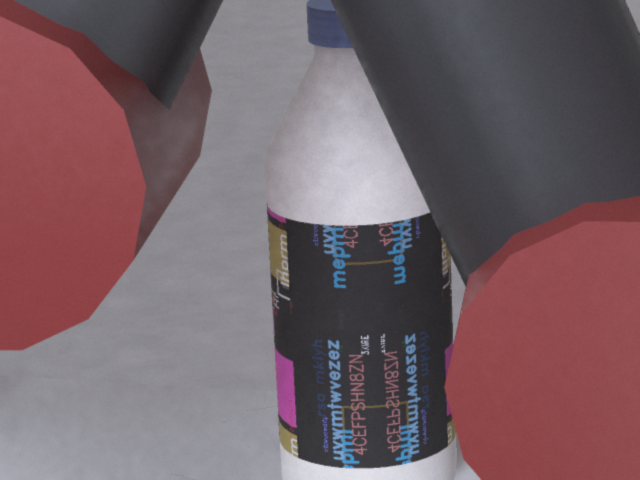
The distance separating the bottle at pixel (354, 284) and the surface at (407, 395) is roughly 4.7 cm.
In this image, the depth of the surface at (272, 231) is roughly 84.4 cm.
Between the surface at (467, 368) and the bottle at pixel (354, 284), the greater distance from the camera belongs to the bottle at pixel (354, 284).
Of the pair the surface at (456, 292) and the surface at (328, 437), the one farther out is the surface at (456, 292).
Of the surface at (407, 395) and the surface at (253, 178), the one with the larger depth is the surface at (253, 178).
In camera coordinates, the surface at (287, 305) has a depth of 84.4 cm.
